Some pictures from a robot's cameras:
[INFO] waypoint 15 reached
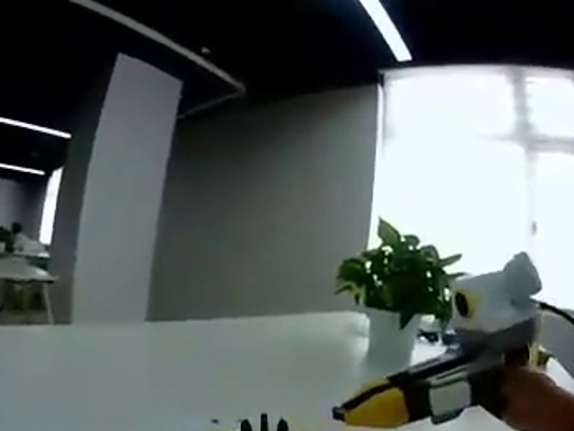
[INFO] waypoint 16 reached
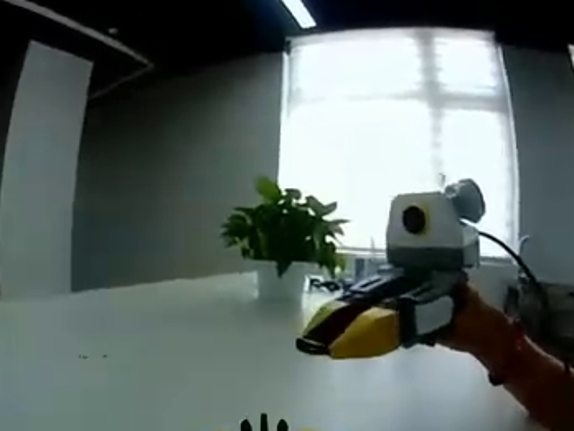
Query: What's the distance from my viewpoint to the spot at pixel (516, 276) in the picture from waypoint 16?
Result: 1.90 meters
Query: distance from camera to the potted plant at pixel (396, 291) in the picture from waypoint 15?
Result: 0.84 meters
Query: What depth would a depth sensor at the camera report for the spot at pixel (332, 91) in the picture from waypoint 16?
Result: 2.62 meters
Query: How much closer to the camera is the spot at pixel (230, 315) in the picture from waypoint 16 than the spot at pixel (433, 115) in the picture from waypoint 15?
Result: 1.69 meters
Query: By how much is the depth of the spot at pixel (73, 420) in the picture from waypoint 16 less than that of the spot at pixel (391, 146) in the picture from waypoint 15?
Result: 2.37 meters
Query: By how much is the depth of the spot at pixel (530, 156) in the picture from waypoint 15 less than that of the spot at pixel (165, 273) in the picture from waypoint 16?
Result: 0.89 meters
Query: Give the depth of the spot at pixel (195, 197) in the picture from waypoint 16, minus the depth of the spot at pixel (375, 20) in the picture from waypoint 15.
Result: 0.89 meters
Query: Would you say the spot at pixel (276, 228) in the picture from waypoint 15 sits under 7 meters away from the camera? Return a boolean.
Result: True
